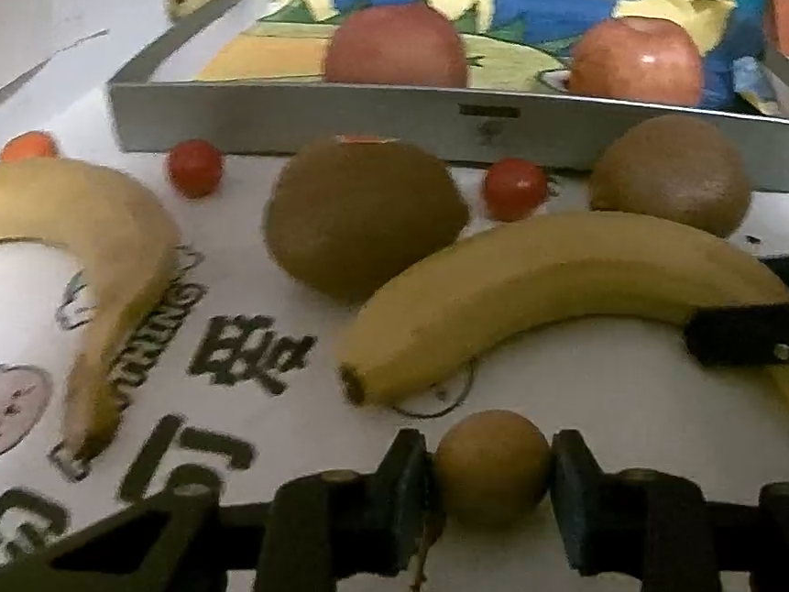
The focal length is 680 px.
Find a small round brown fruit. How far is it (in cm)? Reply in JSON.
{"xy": [490, 467], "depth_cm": 13.9}
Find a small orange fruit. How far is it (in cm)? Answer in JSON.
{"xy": [29, 145], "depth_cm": 25.6}
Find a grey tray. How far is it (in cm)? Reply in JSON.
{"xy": [481, 125], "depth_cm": 28.3}
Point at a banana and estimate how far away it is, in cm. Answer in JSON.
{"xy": [573, 279], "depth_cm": 20.8}
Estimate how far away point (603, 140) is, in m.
0.286
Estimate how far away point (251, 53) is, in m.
0.402
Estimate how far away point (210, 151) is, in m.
0.266
